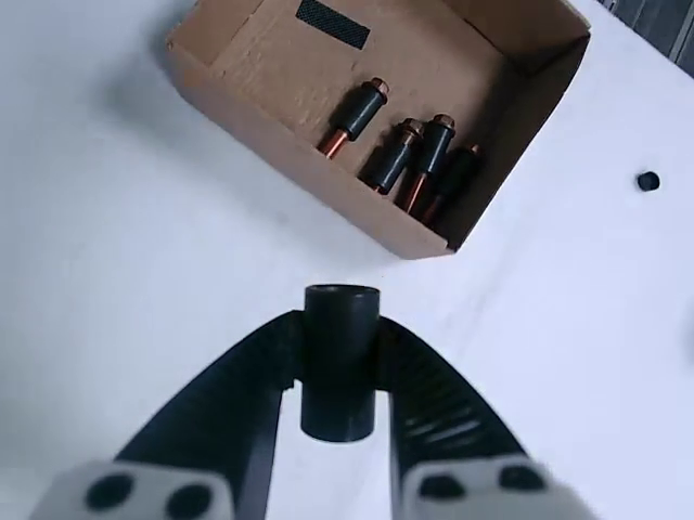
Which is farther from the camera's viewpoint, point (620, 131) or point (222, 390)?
point (620, 131)

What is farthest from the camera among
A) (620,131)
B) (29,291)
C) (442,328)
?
(620,131)

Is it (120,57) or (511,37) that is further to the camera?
(511,37)

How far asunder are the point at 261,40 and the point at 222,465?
0.300m

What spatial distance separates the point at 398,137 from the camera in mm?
325

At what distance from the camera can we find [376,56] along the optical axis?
1.109ft

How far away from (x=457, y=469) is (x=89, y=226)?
277 millimetres

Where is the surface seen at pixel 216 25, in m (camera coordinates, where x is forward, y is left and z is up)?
(0.285, 0.082, 0.137)

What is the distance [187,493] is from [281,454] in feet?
0.807

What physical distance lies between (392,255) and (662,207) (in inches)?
9.04

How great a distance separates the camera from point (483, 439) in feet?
0.289

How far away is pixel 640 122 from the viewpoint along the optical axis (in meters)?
0.393

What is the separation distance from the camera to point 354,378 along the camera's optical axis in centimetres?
12.7

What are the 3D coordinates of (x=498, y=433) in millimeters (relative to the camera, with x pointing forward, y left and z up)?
(90, -26, -32)

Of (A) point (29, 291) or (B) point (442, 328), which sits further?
(B) point (442, 328)

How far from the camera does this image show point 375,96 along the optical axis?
0.318 meters

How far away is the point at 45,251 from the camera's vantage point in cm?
28.2

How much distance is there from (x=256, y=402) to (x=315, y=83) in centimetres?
27.0

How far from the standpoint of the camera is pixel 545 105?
310 millimetres

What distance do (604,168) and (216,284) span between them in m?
0.302

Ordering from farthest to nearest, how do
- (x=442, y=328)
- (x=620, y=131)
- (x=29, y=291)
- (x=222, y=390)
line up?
(x=620, y=131), (x=442, y=328), (x=29, y=291), (x=222, y=390)

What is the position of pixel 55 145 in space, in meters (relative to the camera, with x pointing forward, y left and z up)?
(0.288, 0.177, 0.067)

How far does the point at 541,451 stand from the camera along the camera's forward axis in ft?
1.132
